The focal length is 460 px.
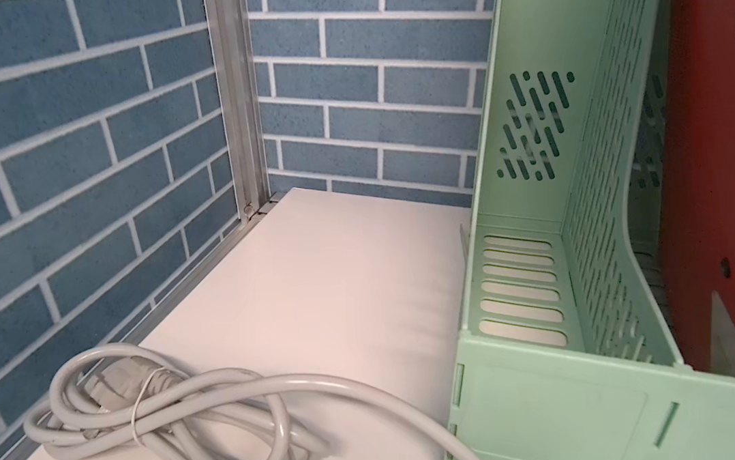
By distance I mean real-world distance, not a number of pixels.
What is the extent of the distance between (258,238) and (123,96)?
0.535ft

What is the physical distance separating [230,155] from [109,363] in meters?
0.282

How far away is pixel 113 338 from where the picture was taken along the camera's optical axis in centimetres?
38.7

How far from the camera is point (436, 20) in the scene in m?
0.437

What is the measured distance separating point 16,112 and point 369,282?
26.9cm

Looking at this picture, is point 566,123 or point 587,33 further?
point 566,123

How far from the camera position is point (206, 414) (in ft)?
0.846

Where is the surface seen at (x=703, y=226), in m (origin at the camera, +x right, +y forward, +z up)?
(0.157, 0.221, 0.001)

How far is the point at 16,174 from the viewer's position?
0.290 metres

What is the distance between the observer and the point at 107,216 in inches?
14.49

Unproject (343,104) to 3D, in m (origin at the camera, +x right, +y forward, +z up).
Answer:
(-0.029, 0.504, 0.127)

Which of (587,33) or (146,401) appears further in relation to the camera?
(587,33)

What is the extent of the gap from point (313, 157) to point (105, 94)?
23.9 cm

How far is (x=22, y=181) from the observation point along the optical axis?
0.295 m

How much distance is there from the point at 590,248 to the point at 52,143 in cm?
37.7

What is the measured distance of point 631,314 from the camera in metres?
0.225

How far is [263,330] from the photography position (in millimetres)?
332

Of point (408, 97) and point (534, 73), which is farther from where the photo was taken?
point (408, 97)

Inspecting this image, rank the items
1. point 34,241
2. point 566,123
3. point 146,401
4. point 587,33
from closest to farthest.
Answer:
point 146,401 < point 34,241 < point 587,33 < point 566,123

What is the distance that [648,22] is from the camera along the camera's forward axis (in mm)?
251

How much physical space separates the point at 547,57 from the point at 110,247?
38.1 cm

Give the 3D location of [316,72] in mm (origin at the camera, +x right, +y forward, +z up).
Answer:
(-57, 495, 158)

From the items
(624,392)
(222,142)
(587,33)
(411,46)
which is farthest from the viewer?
(222,142)
